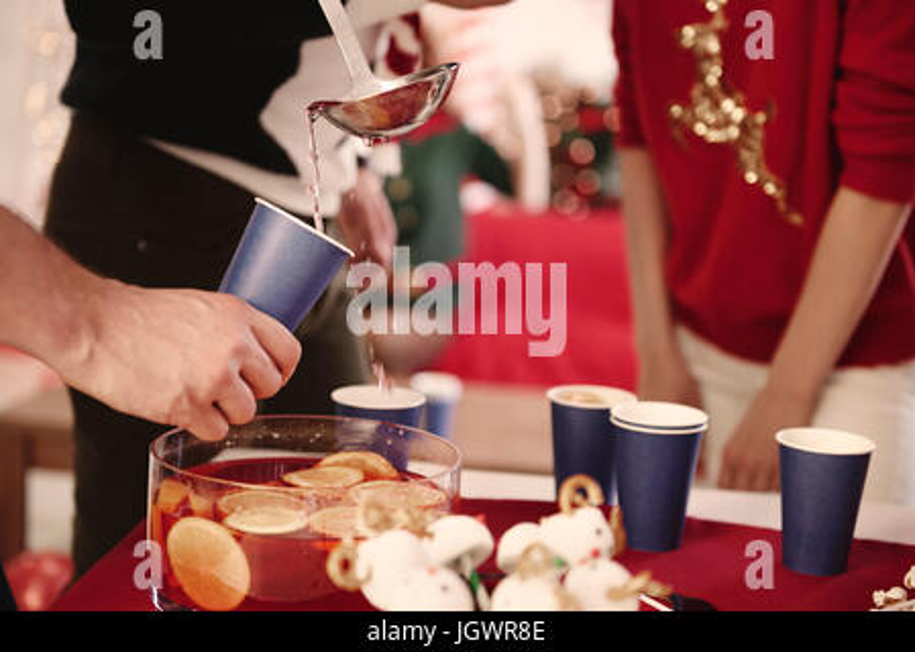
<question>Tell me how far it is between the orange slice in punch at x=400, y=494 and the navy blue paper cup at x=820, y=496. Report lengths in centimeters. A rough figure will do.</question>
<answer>36 cm</answer>
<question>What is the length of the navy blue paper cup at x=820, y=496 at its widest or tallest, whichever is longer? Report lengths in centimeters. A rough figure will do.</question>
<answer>12 cm</answer>
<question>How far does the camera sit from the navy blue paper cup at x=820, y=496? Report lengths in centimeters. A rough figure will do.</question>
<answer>127 cm</answer>
